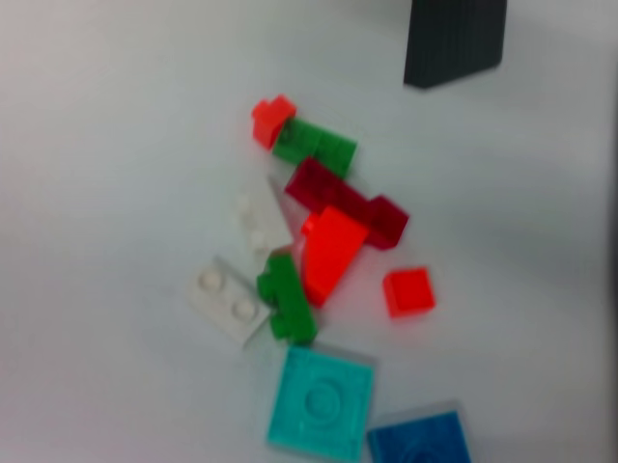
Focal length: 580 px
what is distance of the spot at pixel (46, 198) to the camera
around 0.223 metres
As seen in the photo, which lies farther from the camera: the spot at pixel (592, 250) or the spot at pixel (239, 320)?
the spot at pixel (592, 250)
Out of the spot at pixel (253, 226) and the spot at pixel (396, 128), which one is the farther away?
the spot at pixel (396, 128)
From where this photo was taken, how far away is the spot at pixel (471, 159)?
around 0.264 metres
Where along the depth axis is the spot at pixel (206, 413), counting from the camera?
around 0.204 metres
